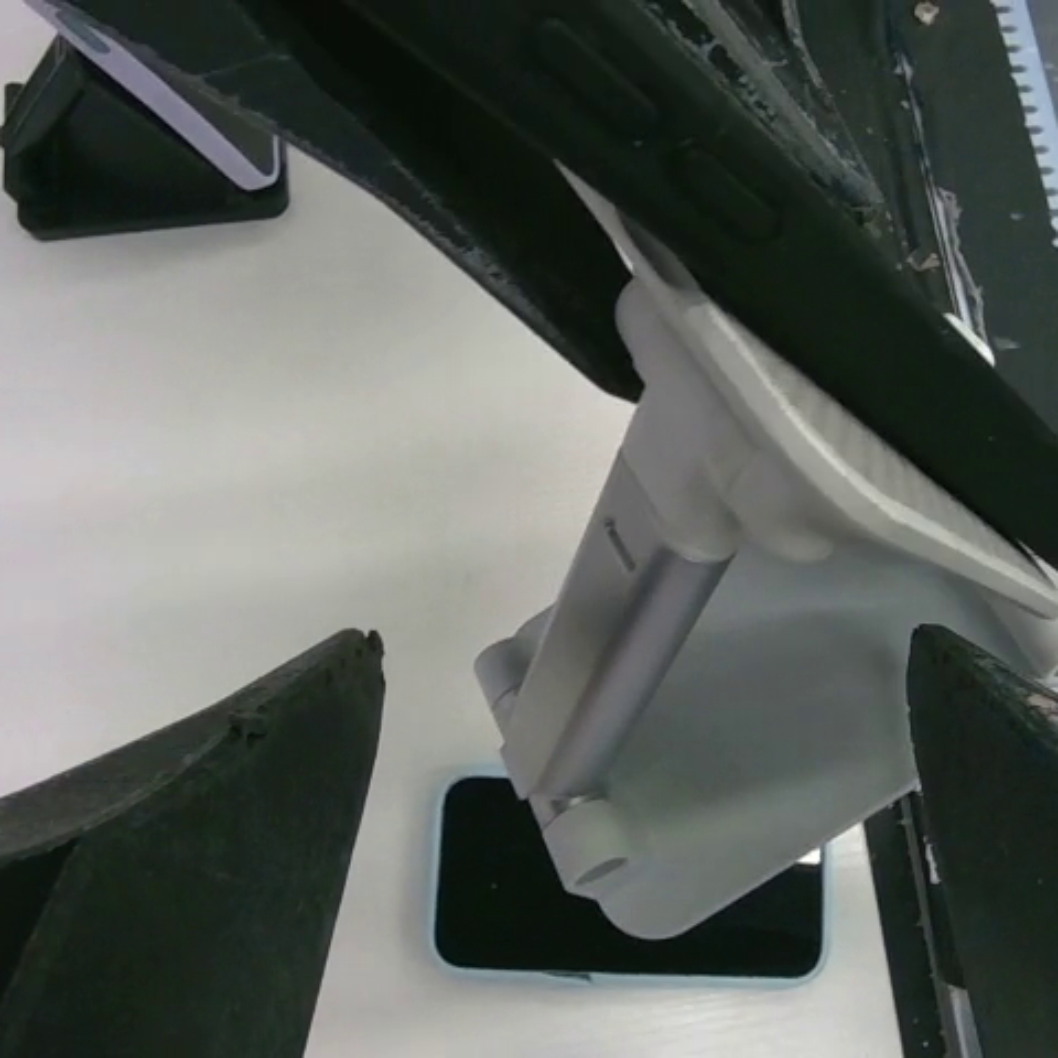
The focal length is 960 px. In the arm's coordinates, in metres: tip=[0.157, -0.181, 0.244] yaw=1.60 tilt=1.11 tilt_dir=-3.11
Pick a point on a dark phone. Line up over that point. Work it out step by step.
Dark phone: pixel (512, 926)
Spot straight below the gripper: (641, 650)
Offset right in the picture ≈ -0.051 m
Offset up in the picture ≈ -0.080 m
Picture right, in the arm's axes = (cos(yaw), sin(yaw)) = (cos(1.60), sin(1.60)) = (-0.029, 1.000)
Picture up, in the arm's axes = (-sin(yaw), cos(yaw)) = (-1.000, -0.029)
Move = offset right * picture right + offset up * picture up = -0.051 * (-0.029, 1.000) + (-0.080) * (-1.000, -0.029) = (0.081, -0.049) m
New position = tip + move = (0.157, -0.181) + (0.081, -0.049) = (0.238, -0.230) m
Length of the move = sqrt(0.081^2 + (-0.049)^2) = 0.095 m
Lined up to begin with (within 0.02 m)? 0.095 >= 0.02, so no
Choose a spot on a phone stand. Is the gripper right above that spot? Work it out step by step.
Phone stand: pixel (104, 175)
Spot straight below the gripper: (641, 650)
Offset right in the picture ≈ -0.235 m
Offset up in the picture ≈ 0.227 m
Picture right, in the arm's axes = (cos(yaw), sin(yaw)) = (cos(1.60), sin(1.60)) = (-0.029, 1.000)
Picture up, in the arm's axes = (-sin(yaw), cos(yaw)) = (-1.000, -0.029)
Move = offset right * picture right + offset up * picture up = -0.235 * (-0.029, 1.000) + 0.227 * (-1.000, -0.029) = (-0.220, -0.242) m
New position = tip + move = (0.157, -0.181) + (-0.220, -0.242) = (-0.063, -0.423) m
Length of the move = sqrt((-0.220)^2 + (-0.242)^2) = 0.327 m
Lined up (within 0.02 m)? 0.327 >= 0.02, so no
